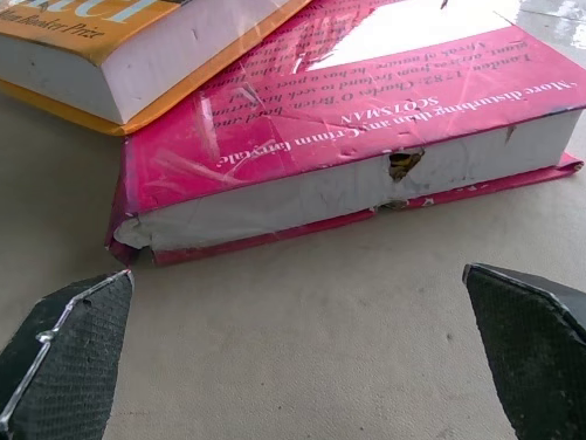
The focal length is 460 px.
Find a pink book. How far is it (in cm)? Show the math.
Position in the image: (397, 96)
Edges: (126, 140), (548, 46)
Size in pixels = √((548 − 126)² + (140 − 46)²) = 432 px
Physical size ≈ 15.9 cm
Depth = focal length × physical size / size in pixels = 460 × 15.9 / 432 = 16.9 cm
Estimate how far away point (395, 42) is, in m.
0.186
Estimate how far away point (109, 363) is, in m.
0.086
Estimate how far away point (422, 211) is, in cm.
15.8
